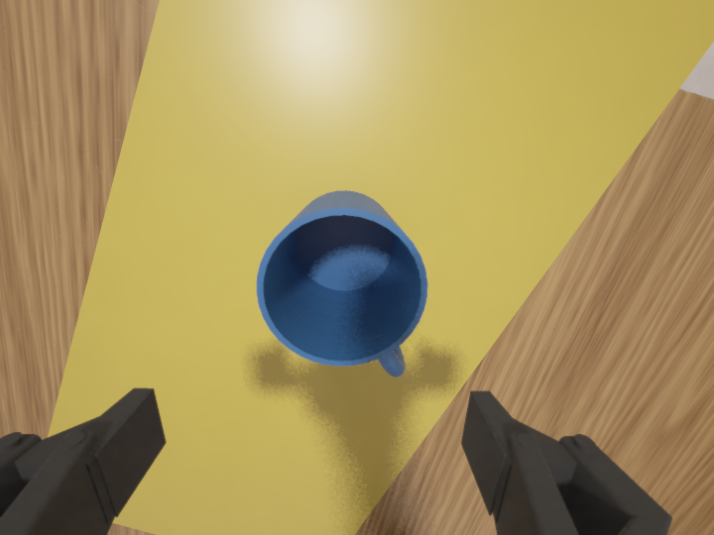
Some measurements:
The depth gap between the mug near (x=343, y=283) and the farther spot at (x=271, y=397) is 4 cm.
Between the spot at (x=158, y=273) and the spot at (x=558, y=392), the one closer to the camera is the spot at (x=158, y=273).
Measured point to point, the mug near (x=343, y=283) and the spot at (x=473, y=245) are 10 cm apart.
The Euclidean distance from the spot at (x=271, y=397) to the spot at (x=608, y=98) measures 33 cm.
